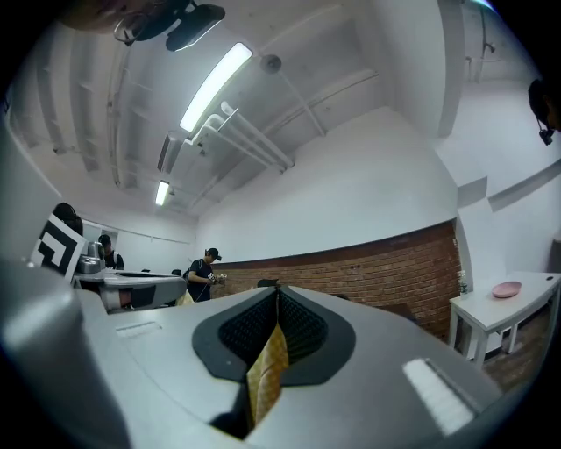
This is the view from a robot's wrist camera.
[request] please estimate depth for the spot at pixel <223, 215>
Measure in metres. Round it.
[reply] 3.1 m
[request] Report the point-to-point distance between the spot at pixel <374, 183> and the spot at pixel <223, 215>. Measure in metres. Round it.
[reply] 3.0 m
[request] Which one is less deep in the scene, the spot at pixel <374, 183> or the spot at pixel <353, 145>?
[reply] the spot at pixel <374, 183>
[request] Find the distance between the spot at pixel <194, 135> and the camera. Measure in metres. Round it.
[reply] 1.5 m
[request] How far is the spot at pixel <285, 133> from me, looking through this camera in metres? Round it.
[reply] 1.8 m
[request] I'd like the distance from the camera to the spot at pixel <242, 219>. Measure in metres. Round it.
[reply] 2.6 m
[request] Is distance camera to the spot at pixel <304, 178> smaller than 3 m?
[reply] yes
